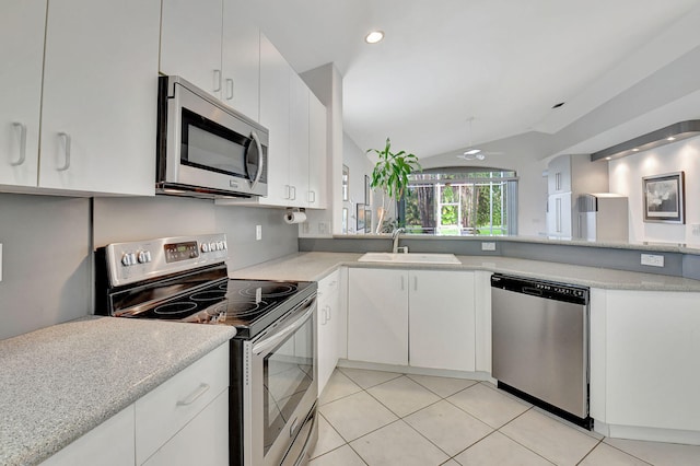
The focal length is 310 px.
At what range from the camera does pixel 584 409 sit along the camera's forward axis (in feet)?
5.85

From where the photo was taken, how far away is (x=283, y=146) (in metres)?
2.00

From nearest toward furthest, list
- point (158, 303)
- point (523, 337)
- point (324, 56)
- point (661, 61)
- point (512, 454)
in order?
point (158, 303) < point (512, 454) < point (523, 337) < point (324, 56) < point (661, 61)

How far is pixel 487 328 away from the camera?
7.36ft

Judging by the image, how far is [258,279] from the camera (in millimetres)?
1751

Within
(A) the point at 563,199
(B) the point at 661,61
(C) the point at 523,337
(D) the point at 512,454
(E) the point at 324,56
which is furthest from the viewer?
(A) the point at 563,199

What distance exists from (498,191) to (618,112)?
3.32 metres

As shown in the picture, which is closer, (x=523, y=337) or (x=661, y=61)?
(x=523, y=337)

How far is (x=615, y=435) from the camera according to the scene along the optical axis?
1736mm

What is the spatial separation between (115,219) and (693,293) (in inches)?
108

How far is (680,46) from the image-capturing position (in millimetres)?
3105

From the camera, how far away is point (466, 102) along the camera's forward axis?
434cm

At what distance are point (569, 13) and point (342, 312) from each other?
10.3 ft

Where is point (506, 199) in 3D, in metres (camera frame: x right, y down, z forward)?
(3.76, -0.80, 7.44)

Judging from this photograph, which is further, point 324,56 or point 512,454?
point 324,56

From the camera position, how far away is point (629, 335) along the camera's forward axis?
66.2 inches

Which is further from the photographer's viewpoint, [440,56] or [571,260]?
[440,56]

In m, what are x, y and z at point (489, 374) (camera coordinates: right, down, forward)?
(1.04, 1.06, 2.31)

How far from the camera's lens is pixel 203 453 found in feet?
2.82

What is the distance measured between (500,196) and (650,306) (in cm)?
631

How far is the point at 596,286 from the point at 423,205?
21.0ft

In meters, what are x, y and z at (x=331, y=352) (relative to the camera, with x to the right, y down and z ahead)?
(-0.13, 0.86, 2.22)

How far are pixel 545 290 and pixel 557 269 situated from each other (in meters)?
0.30
